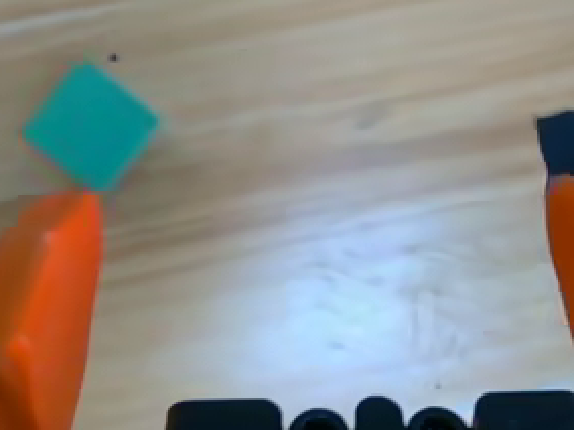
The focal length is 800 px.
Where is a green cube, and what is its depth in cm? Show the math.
Position in the image: (90, 130)
Edges: (52, 95), (133, 162)
Size in the image = √((133 − 52)² + (162 − 95)²) = 105 px
True size ≈ 4.2 cm
Depth = focal length × true size / size in the image = 800 × 4.2 / 105 = 32.0 cm
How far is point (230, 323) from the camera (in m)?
0.368
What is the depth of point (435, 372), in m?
0.377
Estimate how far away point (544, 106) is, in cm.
38.0
